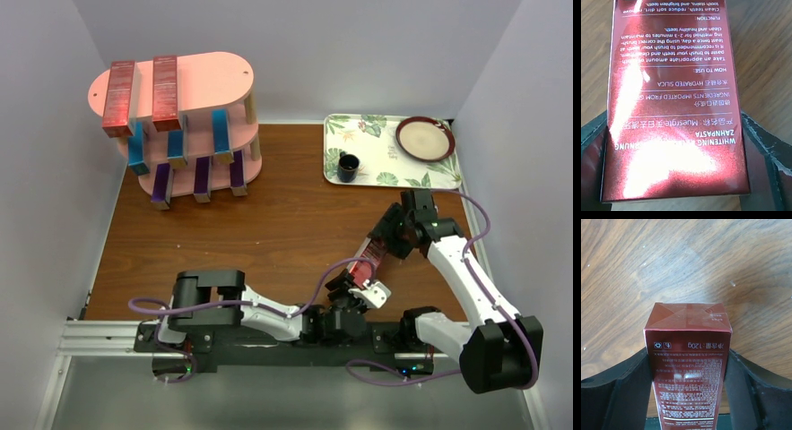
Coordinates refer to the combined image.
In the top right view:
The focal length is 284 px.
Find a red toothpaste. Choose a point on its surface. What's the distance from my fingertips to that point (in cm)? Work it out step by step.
Where the fingertips would meet: at (677, 117), depth ≈ 14.8 cm
Red toothpaste: at (667, 40), depth ≈ 12.9 cm
Forward = object depth - fingertip depth = 12.9 - 14.8 = -1.9 cm
Right of the fingertips ≈ -0.4 cm
Down from the fingertips ≈ -3.8 cm
Distance = sqrt(forward^2 + right^2 + down^2) = sqrt((-1.9)^2 + (-0.4)^2 + (-3.8)^2) = 4.3 cm
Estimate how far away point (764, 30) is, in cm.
24.5
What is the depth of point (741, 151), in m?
0.11
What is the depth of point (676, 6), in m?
0.14
